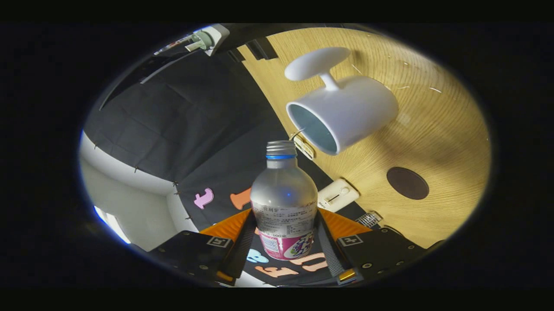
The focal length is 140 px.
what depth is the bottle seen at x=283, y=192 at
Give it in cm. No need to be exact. About 10 cm.
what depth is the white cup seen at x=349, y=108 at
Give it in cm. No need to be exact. About 9 cm.
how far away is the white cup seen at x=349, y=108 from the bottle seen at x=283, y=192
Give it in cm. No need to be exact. About 9 cm.
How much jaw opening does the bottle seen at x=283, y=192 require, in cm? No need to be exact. About 6 cm.
